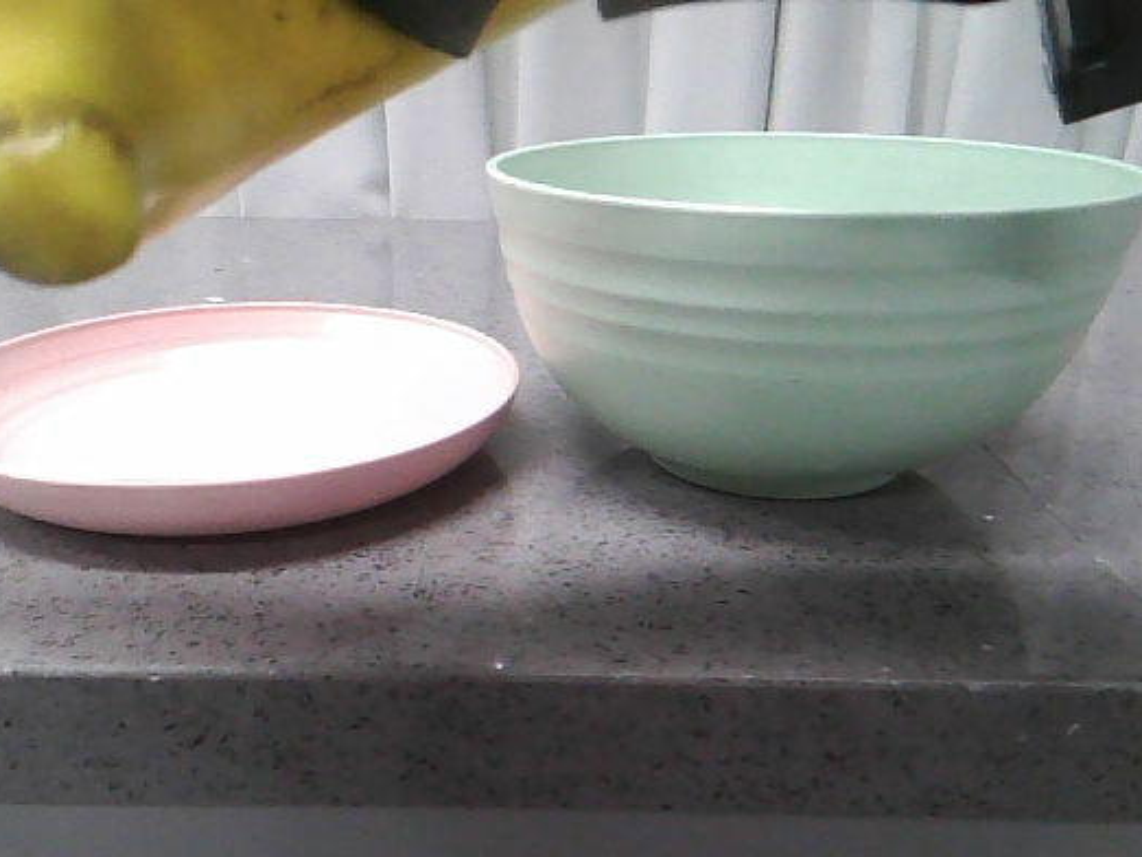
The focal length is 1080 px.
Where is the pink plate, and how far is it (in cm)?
(71, 423), 40.0 cm
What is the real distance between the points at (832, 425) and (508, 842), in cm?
14.2
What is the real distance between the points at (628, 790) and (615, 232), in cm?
14.0
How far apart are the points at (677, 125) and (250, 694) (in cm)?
67.0
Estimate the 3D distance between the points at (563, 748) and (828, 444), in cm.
11.1
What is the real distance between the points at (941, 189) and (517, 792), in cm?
28.6
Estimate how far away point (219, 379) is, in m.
0.44
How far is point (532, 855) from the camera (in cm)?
29.6
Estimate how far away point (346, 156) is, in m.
0.82
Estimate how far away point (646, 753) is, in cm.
25.7
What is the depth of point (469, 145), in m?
0.81
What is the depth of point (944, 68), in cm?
82.0
